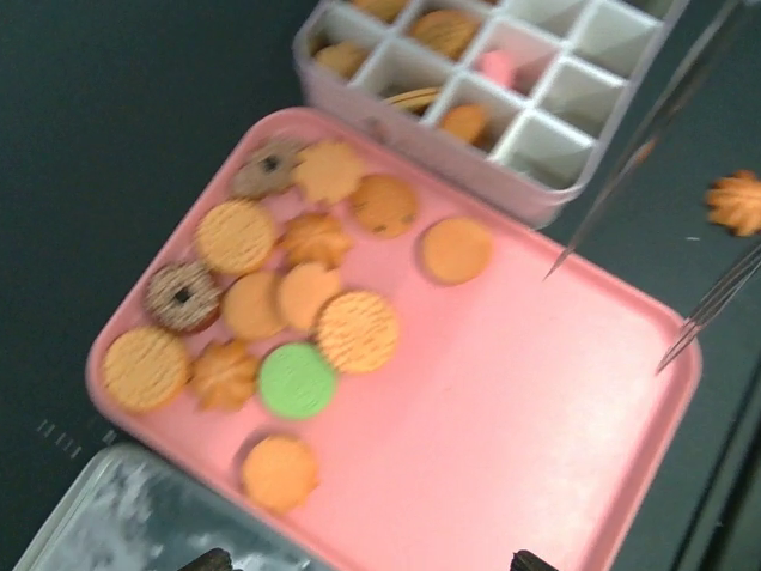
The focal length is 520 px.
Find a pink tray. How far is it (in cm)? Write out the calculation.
Pixel: (488, 445)
Edge pixels: (165, 245), (634, 514)
Size in the image = √((634 - 165)² + (514 - 245)²) = 541 px
True size ≈ 30.8 cm
Distance from the camera = focal length · true size / size in the image = 520 · 30.8 / 541 = 29.6 cm
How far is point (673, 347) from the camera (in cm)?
30.8
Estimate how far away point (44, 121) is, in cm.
34.9
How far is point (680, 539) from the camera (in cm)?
28.7
